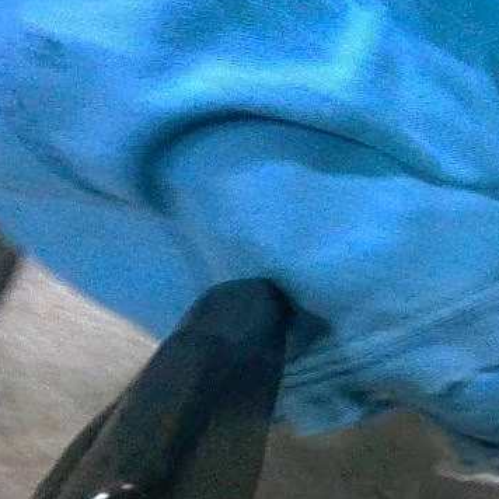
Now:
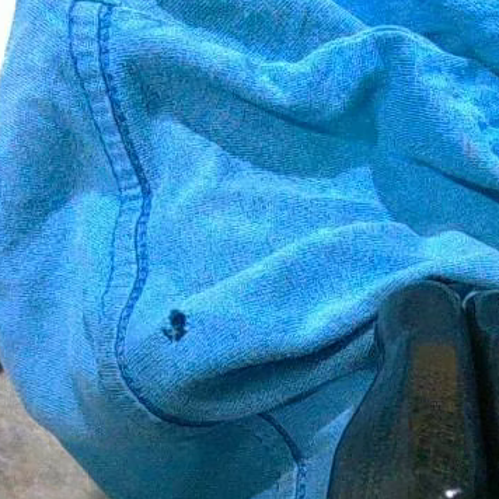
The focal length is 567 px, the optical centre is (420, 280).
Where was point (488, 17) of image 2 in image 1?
out of view
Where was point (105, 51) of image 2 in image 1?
out of view
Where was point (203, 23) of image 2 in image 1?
out of view
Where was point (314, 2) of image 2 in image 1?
out of view
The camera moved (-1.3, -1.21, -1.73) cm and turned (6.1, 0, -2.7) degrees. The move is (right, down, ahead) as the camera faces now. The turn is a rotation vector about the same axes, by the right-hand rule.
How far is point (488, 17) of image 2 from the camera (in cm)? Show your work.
Match in image 1: out of view, so can't triangulate
Depth: about 11.0 cm
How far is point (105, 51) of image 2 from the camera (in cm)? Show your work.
Match in image 1: out of view, so can't triangulate
Depth: about 9.5 cm
